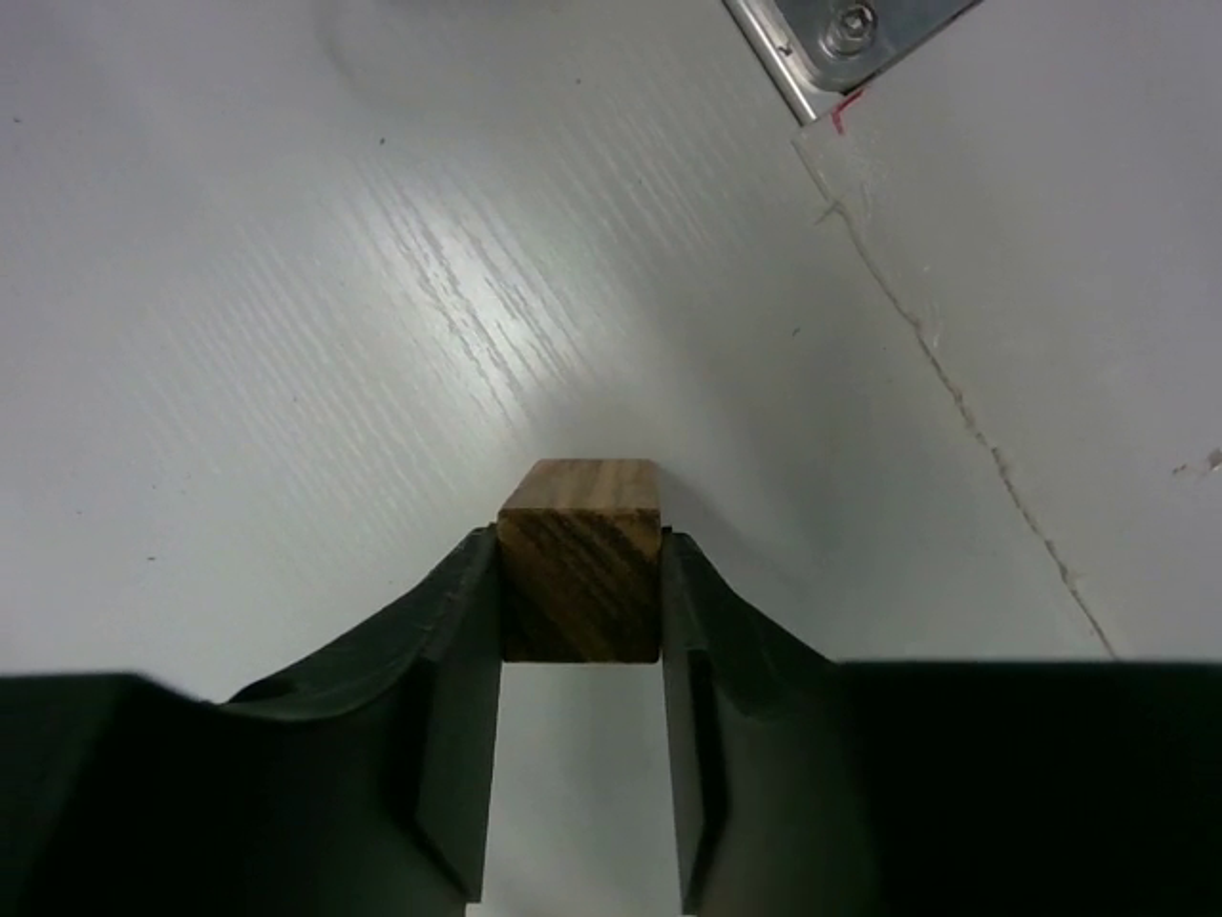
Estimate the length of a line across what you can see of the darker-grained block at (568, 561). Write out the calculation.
Physical size ≈ 2.8 cm
Endpoints: (503, 561), (657, 561)
Size in pixels = 657 - 503 = 154 px
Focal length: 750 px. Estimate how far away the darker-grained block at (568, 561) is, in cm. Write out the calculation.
Distance from the camera = focal length × physical size / size in pixels = 750 × 2.8 / 154 = 13.6 cm
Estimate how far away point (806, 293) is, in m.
0.183
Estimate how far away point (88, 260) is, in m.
0.186
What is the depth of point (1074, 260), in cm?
17.6
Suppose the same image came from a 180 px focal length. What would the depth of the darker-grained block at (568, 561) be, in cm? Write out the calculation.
Distance from the camera = focal length × physical size / size in pixels = 180 × 2.8 / 154 = 3.3 cm
